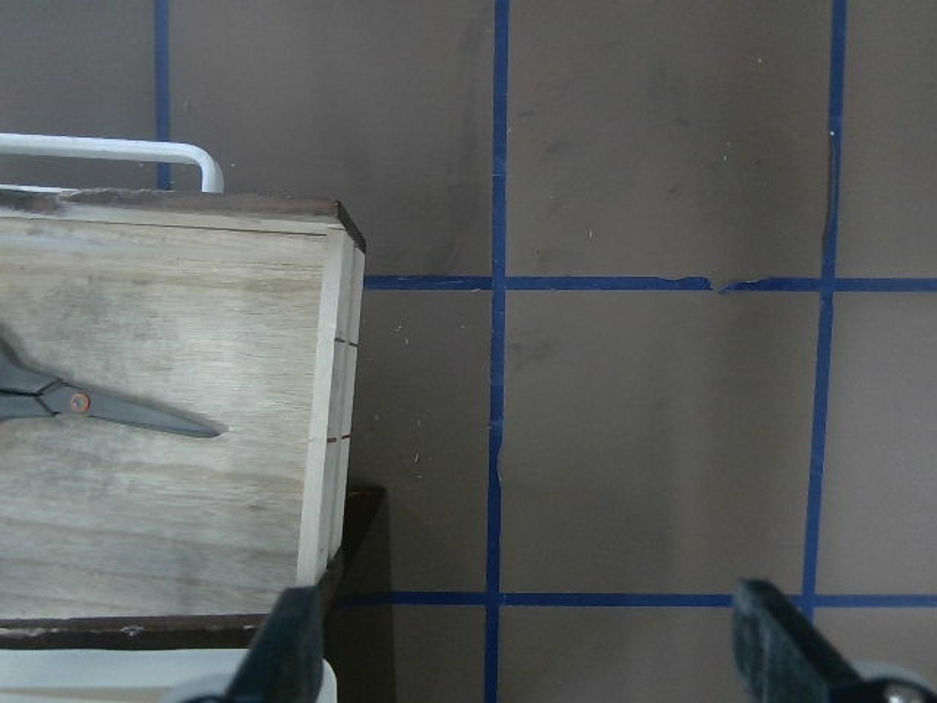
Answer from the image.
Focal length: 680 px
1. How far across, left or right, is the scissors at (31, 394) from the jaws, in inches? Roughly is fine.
10 to the left
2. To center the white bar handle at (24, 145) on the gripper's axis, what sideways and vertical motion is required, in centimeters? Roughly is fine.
26 to the left, then 15 up
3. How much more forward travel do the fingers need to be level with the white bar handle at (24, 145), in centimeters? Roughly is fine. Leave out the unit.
22
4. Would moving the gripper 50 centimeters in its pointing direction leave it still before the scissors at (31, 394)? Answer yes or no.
no
